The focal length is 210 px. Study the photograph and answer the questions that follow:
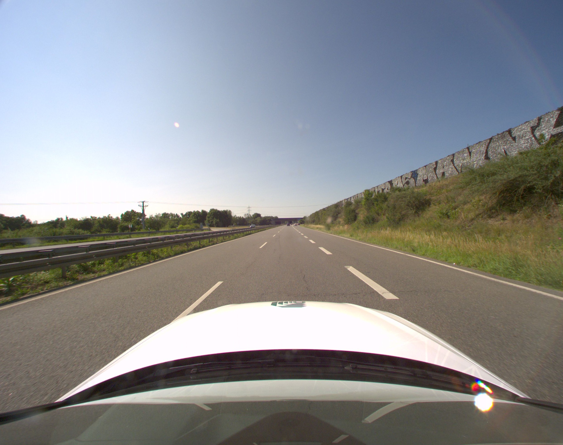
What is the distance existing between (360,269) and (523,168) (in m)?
10.4

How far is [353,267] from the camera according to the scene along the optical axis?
7120 mm

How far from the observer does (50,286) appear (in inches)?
227

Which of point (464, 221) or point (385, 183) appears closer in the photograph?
point (464, 221)

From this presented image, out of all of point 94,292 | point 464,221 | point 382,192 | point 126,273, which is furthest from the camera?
point 382,192

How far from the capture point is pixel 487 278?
5.61 metres

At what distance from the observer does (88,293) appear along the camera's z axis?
499cm

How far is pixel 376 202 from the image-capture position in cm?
2657

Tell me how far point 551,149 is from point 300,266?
12790 mm

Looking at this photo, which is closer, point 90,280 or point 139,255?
point 90,280

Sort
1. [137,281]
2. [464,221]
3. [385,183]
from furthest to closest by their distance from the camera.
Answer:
[385,183], [464,221], [137,281]

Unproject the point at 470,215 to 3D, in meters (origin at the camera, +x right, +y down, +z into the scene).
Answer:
(11.36, -0.38, 12.94)

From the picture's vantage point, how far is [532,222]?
29.5 feet

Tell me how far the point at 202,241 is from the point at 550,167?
72.5ft

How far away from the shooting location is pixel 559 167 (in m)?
9.54

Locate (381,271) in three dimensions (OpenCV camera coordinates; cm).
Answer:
(292, 151, 642)

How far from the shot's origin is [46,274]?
21.0ft

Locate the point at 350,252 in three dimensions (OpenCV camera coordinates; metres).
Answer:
(3.34, 1.58, 10.86)

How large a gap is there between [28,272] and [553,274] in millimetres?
12790

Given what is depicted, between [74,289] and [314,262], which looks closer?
[74,289]

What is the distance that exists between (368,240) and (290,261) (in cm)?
980

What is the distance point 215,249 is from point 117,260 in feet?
16.1

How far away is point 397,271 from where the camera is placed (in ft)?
21.0
